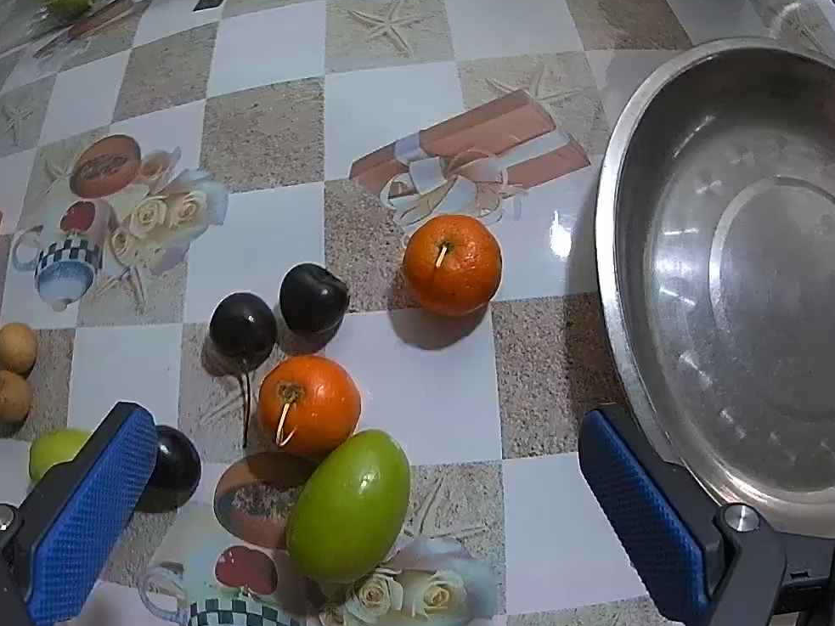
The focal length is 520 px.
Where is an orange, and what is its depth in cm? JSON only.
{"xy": [453, 262], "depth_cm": 17.7}
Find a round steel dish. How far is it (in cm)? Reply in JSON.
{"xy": [788, 273], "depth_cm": 17.4}
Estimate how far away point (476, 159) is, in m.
0.222
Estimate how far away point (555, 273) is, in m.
0.198
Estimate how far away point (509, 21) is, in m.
0.245
